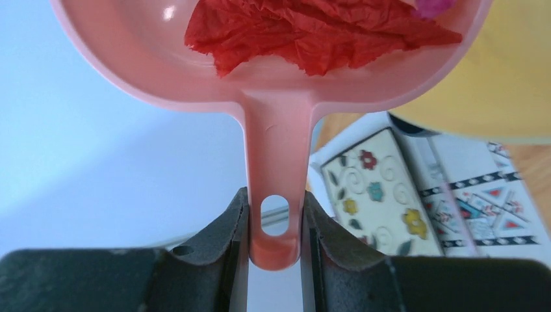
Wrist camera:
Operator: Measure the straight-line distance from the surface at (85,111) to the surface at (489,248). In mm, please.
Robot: Roughly 587 millimeters
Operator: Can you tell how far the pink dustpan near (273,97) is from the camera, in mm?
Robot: Roughly 104 millimeters
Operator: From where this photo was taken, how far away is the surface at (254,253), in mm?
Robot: Roughly 126 millimeters
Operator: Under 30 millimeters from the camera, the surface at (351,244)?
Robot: No
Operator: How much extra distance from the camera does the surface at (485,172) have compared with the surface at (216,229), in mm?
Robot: Roughly 256 millimeters
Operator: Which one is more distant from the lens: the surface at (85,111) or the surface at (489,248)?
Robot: The surface at (85,111)
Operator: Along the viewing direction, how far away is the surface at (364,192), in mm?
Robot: Roughly 517 millimeters
